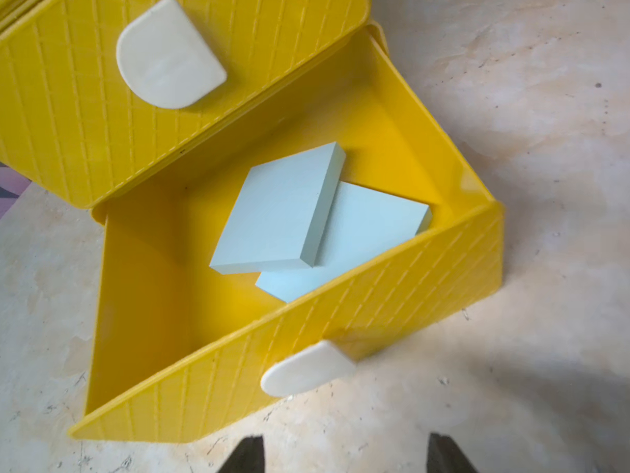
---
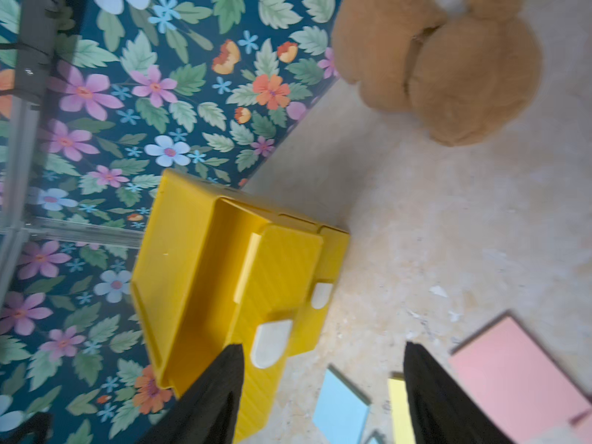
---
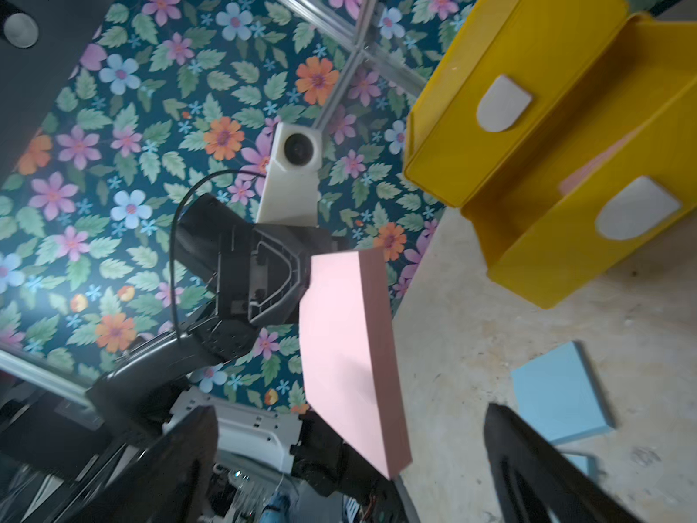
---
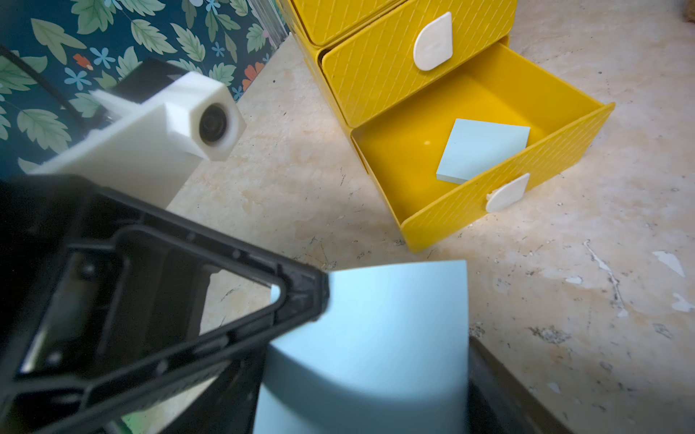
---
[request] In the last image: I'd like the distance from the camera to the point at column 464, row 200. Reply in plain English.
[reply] The depth is 19.9 cm.
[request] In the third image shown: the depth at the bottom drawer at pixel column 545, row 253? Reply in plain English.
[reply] 22.0 cm.
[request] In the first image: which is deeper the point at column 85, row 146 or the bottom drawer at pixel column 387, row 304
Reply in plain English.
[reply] The point at column 85, row 146 is more distant.
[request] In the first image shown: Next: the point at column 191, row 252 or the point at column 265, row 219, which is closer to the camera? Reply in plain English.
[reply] Should be the point at column 265, row 219.
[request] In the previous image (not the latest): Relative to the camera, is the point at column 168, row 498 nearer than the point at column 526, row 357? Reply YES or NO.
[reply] YES.
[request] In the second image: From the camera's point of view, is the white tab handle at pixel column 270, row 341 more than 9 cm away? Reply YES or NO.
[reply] YES.
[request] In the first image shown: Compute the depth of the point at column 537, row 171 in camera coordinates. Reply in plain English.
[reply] 18.0 cm.
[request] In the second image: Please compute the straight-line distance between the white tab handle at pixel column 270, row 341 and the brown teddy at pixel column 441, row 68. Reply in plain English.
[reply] That's roughly 27.7 cm.
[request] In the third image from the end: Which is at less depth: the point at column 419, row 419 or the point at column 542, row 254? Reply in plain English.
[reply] It's the point at column 419, row 419.
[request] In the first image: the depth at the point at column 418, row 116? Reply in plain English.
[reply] 16.4 cm from the camera.
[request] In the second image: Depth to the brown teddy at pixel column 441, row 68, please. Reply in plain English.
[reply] 22.1 cm, roughly.
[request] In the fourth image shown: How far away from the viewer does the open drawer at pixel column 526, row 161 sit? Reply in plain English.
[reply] About 19.4 cm from the camera.
